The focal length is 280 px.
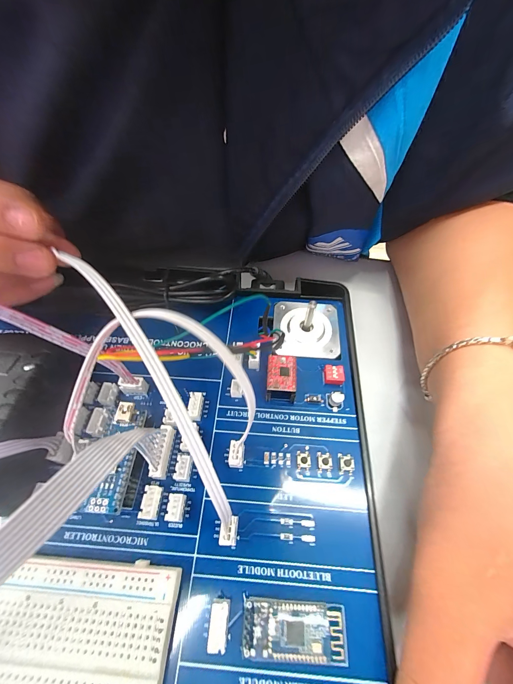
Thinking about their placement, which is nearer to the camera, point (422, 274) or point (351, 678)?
point (351, 678)

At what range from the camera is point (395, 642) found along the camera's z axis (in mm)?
104

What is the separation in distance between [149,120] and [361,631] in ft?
0.813

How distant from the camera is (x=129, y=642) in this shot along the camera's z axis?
98 millimetres

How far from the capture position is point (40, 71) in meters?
0.131

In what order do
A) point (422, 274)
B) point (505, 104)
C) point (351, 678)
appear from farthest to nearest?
point (422, 274) > point (505, 104) > point (351, 678)

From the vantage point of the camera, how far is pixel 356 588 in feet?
0.369

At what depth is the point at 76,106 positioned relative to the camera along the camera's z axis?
0.462 ft

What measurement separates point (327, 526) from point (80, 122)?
0.233 meters

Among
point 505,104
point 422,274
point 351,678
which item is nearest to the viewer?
point 351,678

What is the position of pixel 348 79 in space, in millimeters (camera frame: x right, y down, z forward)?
(40, -114, 122)

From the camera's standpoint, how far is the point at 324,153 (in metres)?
0.145

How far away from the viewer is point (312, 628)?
10.4cm

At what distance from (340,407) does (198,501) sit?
8.5cm

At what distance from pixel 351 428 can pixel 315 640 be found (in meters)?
0.082

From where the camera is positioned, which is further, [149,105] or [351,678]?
[149,105]

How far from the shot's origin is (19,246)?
11.8 centimetres

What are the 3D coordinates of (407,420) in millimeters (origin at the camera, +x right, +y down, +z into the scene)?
(101, 52, 187)

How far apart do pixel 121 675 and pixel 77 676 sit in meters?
0.014

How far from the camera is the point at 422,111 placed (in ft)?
0.466

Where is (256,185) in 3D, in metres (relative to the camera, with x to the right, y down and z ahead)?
(0.000, -0.092, 0.165)
